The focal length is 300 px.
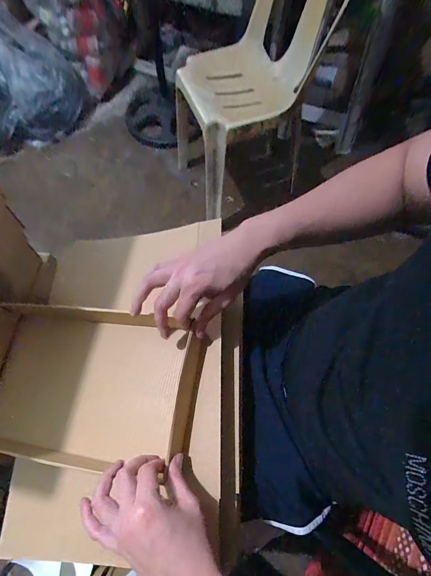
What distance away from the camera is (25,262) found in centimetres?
75.3

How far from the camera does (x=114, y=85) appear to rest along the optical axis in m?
1.594

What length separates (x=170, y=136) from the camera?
1489 millimetres

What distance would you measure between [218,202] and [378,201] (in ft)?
2.924

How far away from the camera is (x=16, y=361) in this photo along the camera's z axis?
510mm

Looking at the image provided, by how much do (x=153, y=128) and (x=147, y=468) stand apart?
5.030 ft

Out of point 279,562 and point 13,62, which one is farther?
point 13,62

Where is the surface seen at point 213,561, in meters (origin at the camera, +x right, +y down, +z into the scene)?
(-0.002, 0.265, 0.236)

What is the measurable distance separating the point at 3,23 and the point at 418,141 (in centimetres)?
152.2

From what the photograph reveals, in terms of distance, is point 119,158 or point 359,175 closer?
point 359,175

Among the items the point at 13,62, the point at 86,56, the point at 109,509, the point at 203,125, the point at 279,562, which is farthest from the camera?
the point at 86,56

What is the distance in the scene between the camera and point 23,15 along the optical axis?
143.5cm

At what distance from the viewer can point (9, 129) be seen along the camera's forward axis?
4.783 feet

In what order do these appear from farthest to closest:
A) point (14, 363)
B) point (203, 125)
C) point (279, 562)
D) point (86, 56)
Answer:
point (86, 56), point (203, 125), point (279, 562), point (14, 363)

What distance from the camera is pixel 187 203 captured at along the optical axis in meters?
1.423

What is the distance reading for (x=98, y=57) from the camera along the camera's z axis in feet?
4.972

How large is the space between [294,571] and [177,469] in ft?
2.409

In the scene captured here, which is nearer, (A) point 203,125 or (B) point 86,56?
(A) point 203,125

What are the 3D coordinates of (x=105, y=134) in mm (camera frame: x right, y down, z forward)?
(-498, -653, 1520)

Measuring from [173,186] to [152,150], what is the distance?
0.219m

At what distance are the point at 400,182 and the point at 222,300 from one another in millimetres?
261

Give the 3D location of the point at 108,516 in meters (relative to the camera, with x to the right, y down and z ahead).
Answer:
(-0.111, 0.235, 0.262)

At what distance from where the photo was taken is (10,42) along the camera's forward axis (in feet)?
4.240
